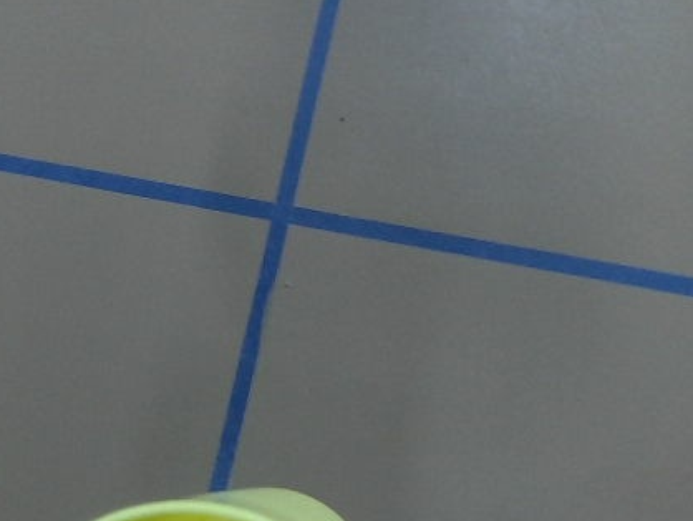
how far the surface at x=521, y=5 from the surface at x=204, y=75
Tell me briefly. I get 18 centimetres.
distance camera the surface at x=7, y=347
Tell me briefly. Roughly 42 centimetres from the viewpoint.
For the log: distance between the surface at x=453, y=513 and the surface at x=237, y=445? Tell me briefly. My estimate is 12 centimetres.
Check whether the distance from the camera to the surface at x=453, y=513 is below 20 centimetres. No.
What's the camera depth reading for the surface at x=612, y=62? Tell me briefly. Roughly 41 centimetres from the viewpoint.
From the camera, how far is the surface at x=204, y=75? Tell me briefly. That's 43 centimetres.
